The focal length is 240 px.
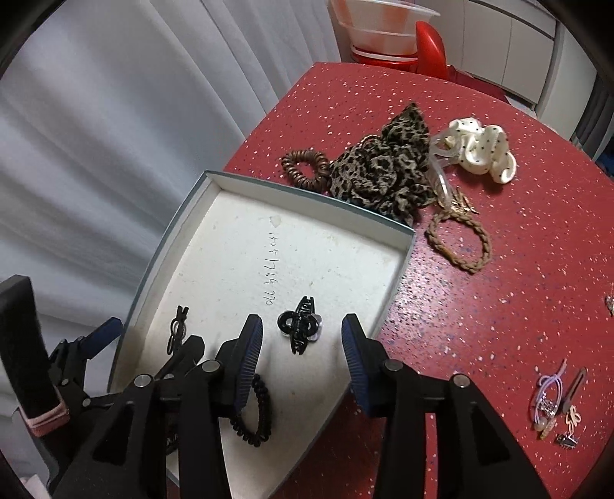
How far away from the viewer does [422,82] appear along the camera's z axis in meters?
0.24

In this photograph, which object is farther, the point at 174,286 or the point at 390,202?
the point at 174,286

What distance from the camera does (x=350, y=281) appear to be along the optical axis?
0.577ft

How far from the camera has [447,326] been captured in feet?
0.48

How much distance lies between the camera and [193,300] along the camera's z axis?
0.692 ft

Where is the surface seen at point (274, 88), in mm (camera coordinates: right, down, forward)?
(-65, -444, 481)

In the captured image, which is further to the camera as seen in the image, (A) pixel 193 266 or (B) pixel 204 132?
(B) pixel 204 132

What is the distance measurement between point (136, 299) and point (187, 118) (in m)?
0.34

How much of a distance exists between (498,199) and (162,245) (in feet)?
1.10

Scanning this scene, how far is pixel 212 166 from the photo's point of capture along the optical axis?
46.0cm

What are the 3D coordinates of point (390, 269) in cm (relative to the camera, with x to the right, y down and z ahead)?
(6.9, 0.6, 17.0)

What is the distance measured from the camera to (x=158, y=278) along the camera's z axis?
0.708 feet

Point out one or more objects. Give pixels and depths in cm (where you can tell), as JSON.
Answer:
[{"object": "cream dotted scrunchie", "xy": [486, 152], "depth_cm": 13.8}, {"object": "lilac tie", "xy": [553, 399]}, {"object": "brown spiral tie", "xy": [305, 167]}, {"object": "black hair clip", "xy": [177, 332], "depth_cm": 20.0}, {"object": "shallow white-lined box", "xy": [307, 198], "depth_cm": 17.9}, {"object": "black spiral tie", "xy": [255, 411]}]

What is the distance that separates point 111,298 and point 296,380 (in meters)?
0.44

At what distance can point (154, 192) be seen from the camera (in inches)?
13.87

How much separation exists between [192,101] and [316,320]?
0.43m

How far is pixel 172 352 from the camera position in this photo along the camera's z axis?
0.651 feet

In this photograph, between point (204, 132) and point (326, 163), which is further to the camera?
point (204, 132)
